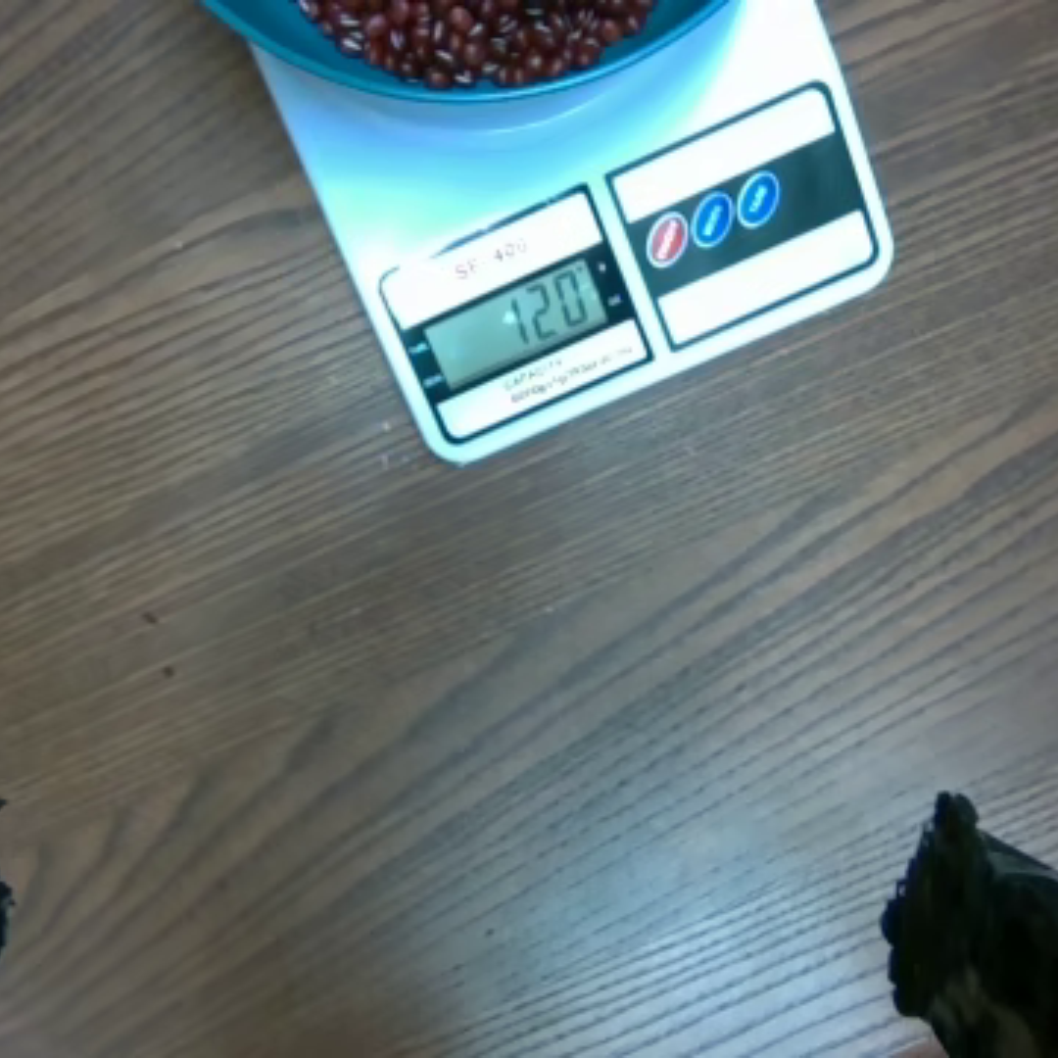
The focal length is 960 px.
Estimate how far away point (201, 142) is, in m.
0.300
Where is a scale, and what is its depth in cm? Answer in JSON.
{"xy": [592, 230], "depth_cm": 28.1}
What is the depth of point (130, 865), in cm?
33.1
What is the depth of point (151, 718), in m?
0.324
